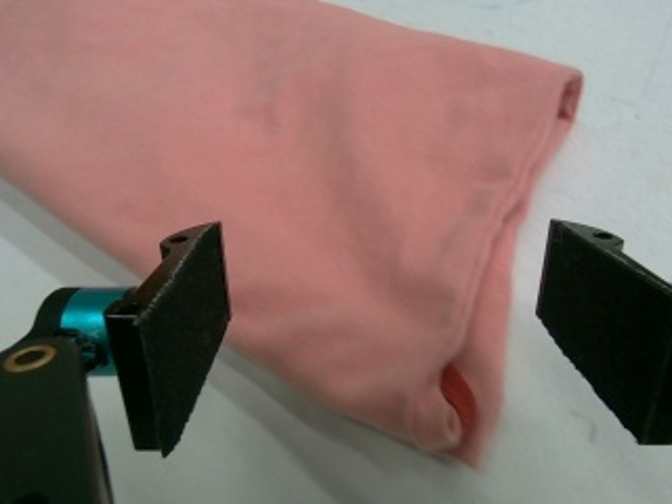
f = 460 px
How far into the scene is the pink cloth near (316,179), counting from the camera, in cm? 15.8
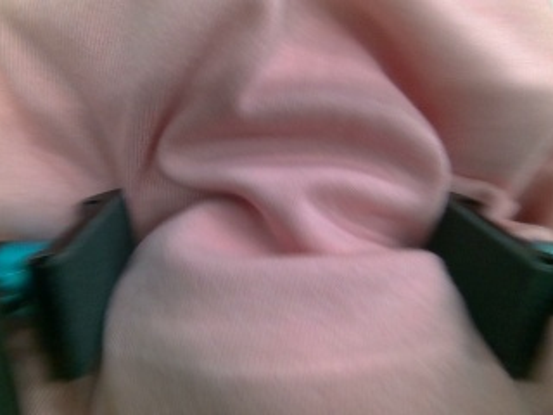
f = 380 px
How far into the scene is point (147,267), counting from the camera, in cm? 8.0
